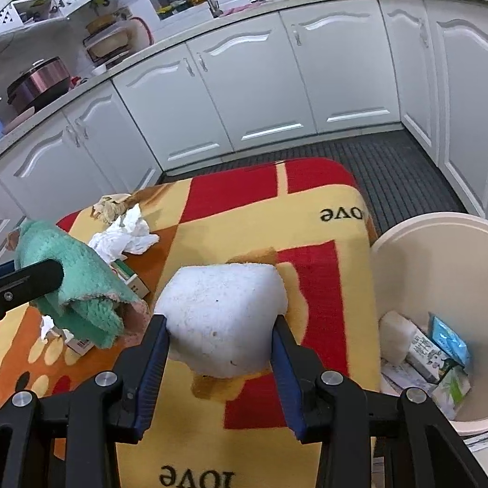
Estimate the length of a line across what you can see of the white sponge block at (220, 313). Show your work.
Actual size ≈ 5.0 cm
Endpoints: (219, 265), (222, 378)
Size in the image = √((222 - 219)² + (378 - 265)²) = 113 px
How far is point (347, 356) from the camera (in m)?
0.175
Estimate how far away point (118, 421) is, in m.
0.064
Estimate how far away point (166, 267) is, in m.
0.314
